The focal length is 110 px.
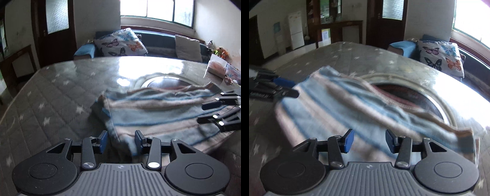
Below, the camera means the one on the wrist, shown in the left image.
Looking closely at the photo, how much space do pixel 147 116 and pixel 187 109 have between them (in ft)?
0.372

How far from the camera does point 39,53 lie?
1547 mm

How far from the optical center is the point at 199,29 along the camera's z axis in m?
1.814

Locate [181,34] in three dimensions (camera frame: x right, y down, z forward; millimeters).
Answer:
(1372, -1653, 1923)

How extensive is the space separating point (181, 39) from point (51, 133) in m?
2.151

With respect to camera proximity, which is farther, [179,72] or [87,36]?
[87,36]

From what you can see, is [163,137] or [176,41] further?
[176,41]

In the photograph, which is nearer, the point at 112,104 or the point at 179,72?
the point at 112,104

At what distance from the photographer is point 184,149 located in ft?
0.261

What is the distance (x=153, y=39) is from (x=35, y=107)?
6.190ft

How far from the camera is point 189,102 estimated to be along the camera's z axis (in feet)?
0.859

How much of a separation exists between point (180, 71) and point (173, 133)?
345mm

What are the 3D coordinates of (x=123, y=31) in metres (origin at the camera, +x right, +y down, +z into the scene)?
(0.021, -1.077, 1.367)

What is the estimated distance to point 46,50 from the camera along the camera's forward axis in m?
1.658

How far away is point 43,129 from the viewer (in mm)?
201

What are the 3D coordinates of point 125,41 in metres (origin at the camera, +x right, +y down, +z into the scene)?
(0.055, -0.864, 1.327)

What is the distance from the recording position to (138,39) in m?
1.406

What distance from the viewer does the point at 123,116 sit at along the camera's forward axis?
0.202 m

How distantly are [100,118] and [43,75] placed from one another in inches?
15.45

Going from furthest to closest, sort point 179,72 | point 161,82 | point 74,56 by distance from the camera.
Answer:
point 74,56 → point 179,72 → point 161,82

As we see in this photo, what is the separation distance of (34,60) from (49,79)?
6.619 ft

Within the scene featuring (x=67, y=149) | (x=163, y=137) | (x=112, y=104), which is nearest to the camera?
(x=67, y=149)

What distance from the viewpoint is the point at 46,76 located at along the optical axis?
39.1 cm
